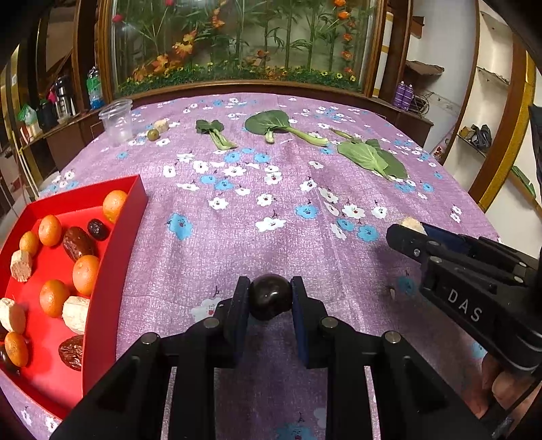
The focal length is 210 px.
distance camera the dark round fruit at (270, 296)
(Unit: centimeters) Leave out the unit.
10.5
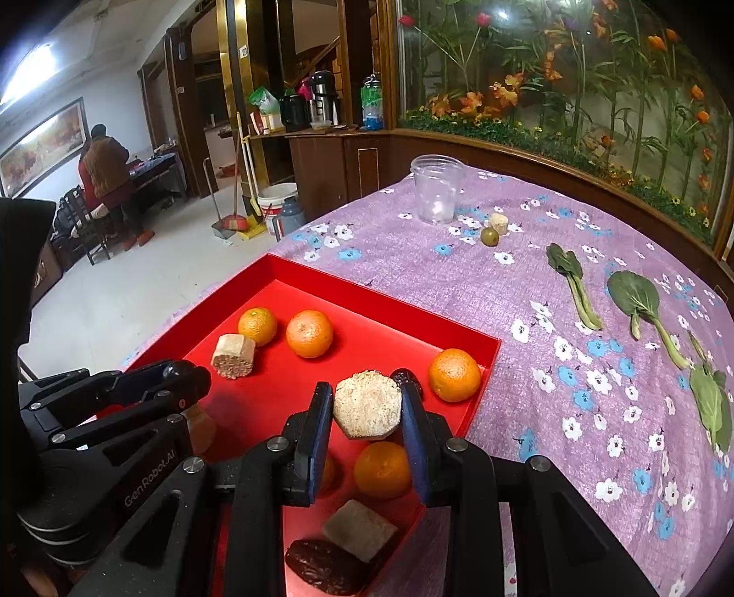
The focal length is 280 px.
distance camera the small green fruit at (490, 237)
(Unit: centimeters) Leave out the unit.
31.8
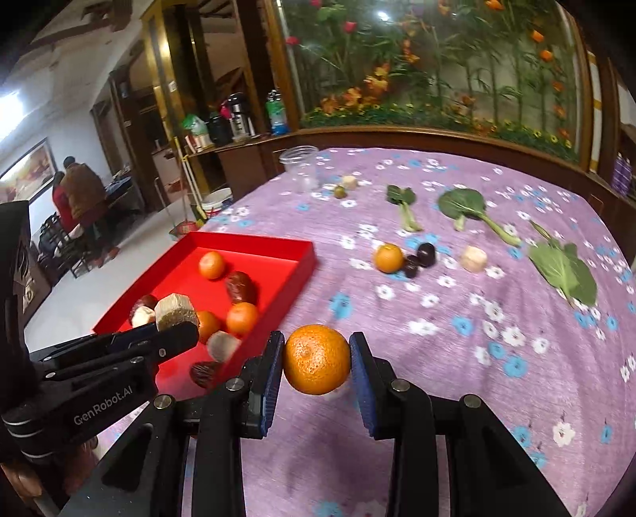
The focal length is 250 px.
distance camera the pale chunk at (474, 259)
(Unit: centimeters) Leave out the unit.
23.3
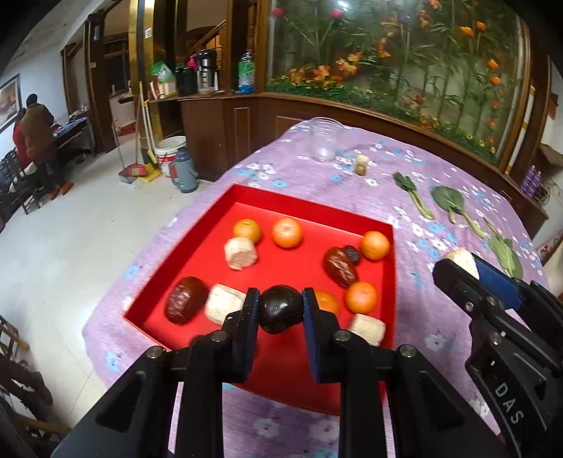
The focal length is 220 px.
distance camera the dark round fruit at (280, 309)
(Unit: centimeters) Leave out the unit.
10.5
